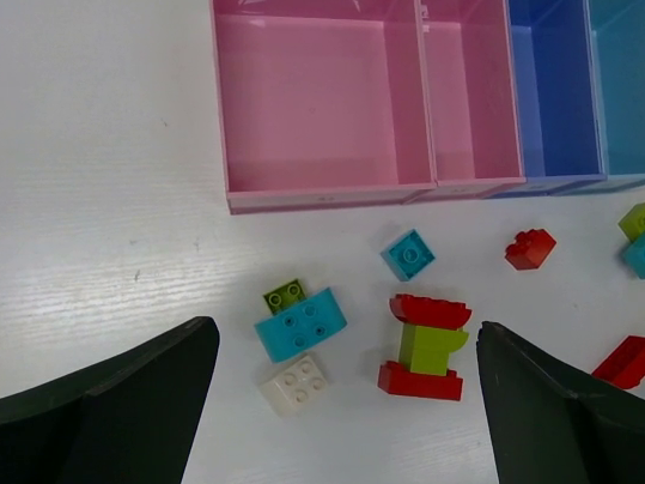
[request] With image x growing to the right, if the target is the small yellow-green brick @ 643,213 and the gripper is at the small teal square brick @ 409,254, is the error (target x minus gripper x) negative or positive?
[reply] positive
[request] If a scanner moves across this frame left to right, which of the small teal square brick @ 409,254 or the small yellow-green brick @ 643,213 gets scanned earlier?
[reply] the small teal square brick
